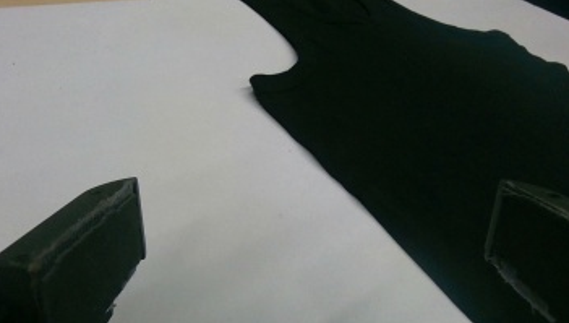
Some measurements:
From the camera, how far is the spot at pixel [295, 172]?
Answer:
22.0 centimeters.
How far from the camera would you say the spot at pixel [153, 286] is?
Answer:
I'd estimate 15.5 centimeters.
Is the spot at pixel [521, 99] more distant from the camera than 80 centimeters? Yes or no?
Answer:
no
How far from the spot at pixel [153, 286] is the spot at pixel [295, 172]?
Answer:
About 10.4 centimeters, straight-line.
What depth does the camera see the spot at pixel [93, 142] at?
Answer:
The depth is 21.0 centimeters.
